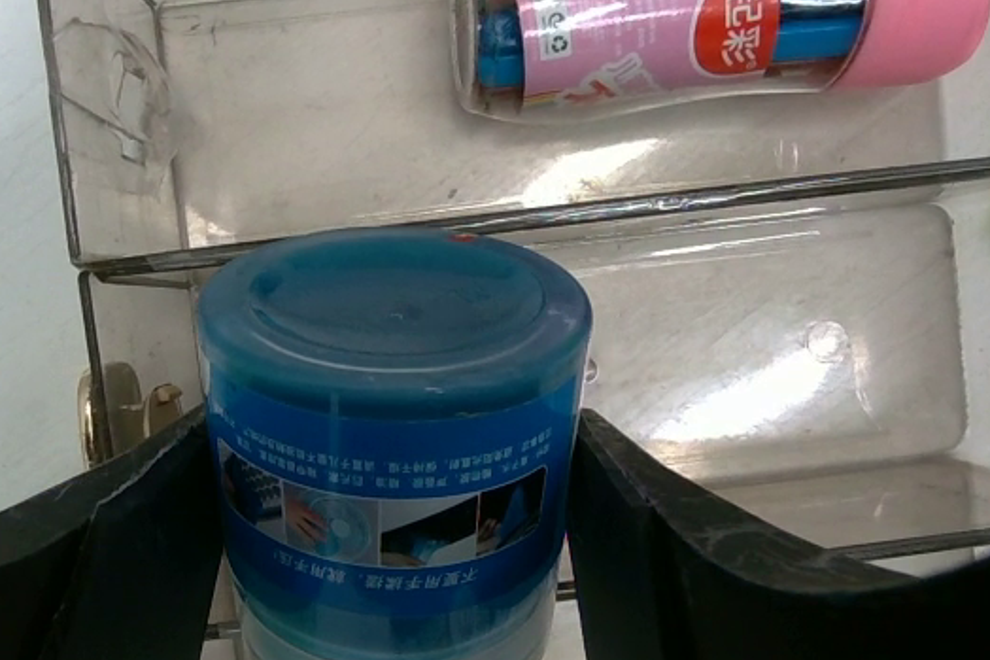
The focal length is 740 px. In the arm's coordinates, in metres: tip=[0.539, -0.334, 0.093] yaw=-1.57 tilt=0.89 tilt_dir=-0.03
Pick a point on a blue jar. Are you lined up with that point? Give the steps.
Blue jar: at (393, 352)
Going straight down, the gripper lands at: (399, 423)
Gap right in the picture ≈ 0.000 m
Gap up in the picture ≈ 0.015 m
Picture right, in the arm's axes = (cos(yaw), sin(yaw)) = (cos(-1.57), sin(-1.57)) = (0.001, -1.000)
Picture up, in the arm's axes = (-sin(yaw), cos(yaw)) = (1.000, 0.001)
Move = gap right × picture right + gap up × picture up = 0.000 × (0.001, -1.000) + 0.015 × (1.000, 0.001) = (0.015, 0.000) m
New position = tip + move = (0.539, -0.334) + (0.015, 0.000) = (0.554, -0.334) m
Distance to move = √(0.015² + 0.000²) = 0.015 m
Lined up (within 0.02 m)? 0.015 < 0.02, so yes
